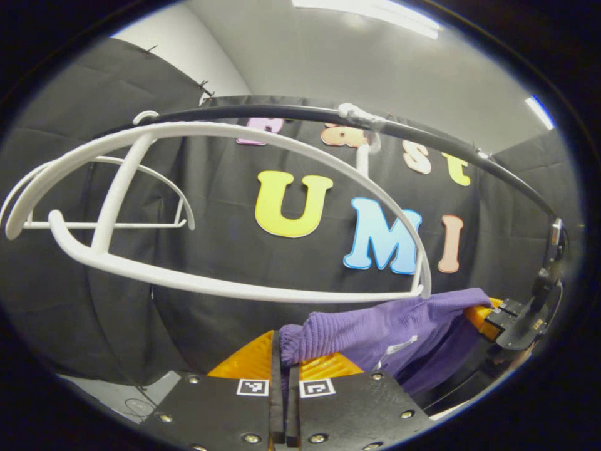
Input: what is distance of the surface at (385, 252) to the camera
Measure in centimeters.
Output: 80.1 centimetres
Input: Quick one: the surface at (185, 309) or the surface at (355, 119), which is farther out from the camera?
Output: the surface at (185, 309)
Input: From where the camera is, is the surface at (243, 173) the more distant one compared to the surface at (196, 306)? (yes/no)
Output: yes
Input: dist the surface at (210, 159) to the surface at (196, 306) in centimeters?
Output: 86.2 centimetres
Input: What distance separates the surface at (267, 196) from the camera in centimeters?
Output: 91.1 centimetres
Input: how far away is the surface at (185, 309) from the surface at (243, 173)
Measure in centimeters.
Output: 82.2 centimetres
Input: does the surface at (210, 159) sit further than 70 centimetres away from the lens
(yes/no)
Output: yes
